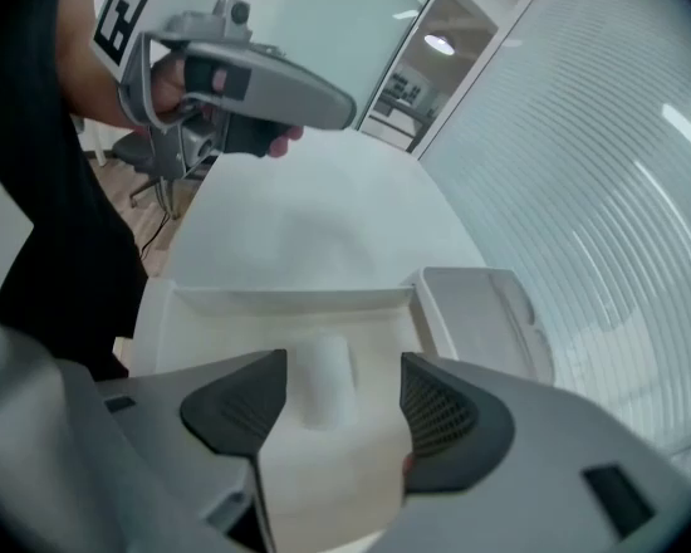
Operator: Is point (498, 228) nearer to the point the photo was taken from than point (220, 343)?
Robot: No.
Operator: Looking at this photo, what's the depth of point (386, 383) (millimetres)? Tell me briefly.
Robot: 168 mm.
Operator: When you look at this picture and think about how far things are from the camera, which would you say is nearer, point (491, 132) or point (249, 329)? Tell me briefly.
Robot: The nearer one is point (249, 329).
Operator: checking depth order, point (289, 407) or point (287, 321) nearer the camera? Tell me briefly.
Robot: Point (289, 407) is the nearer one.
